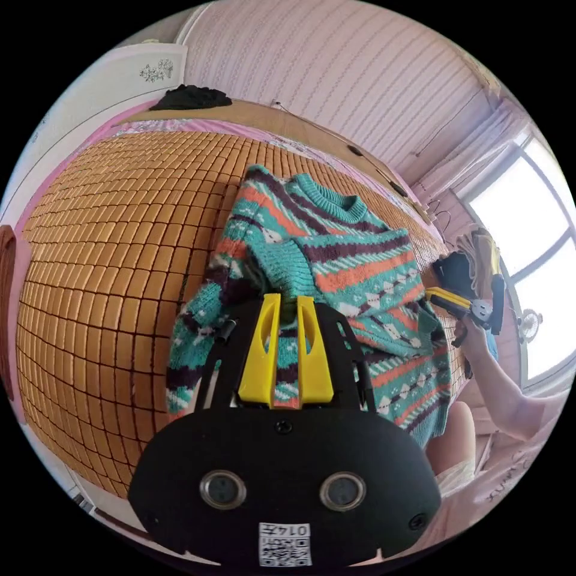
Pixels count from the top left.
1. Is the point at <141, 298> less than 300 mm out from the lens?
Yes.
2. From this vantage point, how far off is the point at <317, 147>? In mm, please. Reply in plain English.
Somewhere near 579 mm.
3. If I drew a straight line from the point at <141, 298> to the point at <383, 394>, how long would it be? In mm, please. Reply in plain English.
~346 mm
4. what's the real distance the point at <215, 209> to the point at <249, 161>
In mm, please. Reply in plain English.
Best guess: 212 mm.
